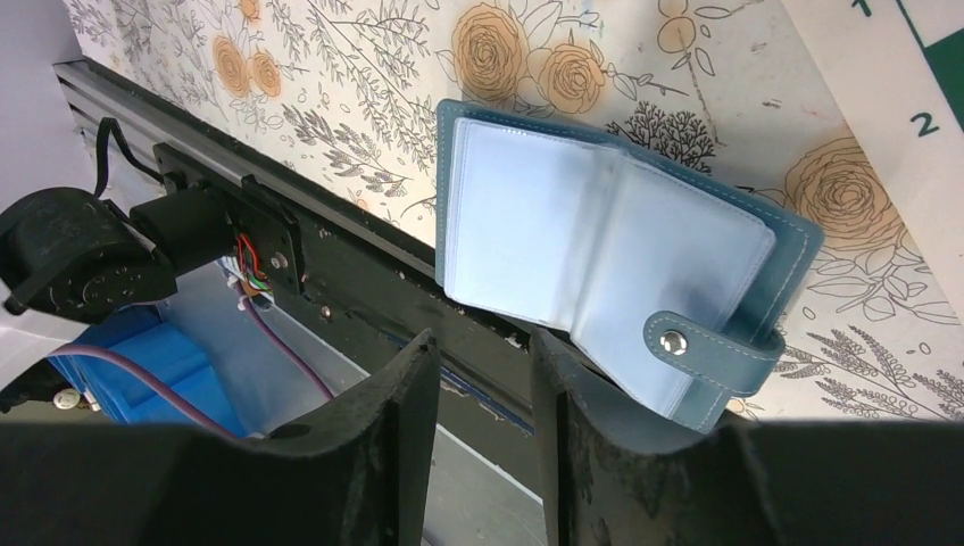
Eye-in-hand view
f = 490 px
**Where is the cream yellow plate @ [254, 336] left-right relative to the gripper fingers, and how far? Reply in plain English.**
I can't spot any cream yellow plate.

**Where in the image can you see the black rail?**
[341, 245]

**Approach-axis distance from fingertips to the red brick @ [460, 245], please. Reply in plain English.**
I can't spot any red brick.

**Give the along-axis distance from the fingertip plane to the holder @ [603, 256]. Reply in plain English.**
Roughly 6.1 centimeters.

